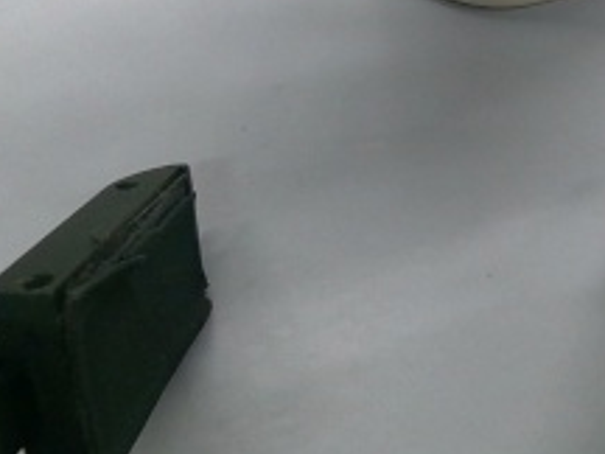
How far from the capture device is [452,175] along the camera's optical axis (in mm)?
110

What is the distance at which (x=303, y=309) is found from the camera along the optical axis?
104 mm

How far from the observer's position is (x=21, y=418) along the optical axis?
6.8 centimetres

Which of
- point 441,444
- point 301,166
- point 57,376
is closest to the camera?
point 57,376

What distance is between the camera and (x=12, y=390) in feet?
0.219

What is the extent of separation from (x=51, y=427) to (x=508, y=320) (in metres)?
0.067

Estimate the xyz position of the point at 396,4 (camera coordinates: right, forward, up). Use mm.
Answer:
(20, 127, 47)

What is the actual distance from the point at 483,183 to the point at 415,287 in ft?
0.077

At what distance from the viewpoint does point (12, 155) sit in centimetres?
12.3

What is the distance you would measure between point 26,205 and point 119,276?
0.056m

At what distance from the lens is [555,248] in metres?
0.102

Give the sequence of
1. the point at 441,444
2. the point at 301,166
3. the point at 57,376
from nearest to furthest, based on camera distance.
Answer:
1. the point at 57,376
2. the point at 441,444
3. the point at 301,166

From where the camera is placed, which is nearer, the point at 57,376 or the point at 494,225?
the point at 57,376

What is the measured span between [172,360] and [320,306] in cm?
2.7

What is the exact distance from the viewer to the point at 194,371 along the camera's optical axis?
102 millimetres

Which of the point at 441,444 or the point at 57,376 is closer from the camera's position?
the point at 57,376

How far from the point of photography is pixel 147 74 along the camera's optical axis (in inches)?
5.00

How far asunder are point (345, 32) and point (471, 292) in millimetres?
60

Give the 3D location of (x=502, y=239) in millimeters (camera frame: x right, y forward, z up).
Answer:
(35, 104, -2)

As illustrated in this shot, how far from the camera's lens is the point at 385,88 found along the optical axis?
119 millimetres

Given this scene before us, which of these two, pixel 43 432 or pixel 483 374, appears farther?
pixel 483 374

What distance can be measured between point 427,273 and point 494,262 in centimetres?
1.2

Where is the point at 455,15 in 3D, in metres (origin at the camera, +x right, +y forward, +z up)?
(0.032, 0.124, 0.045)
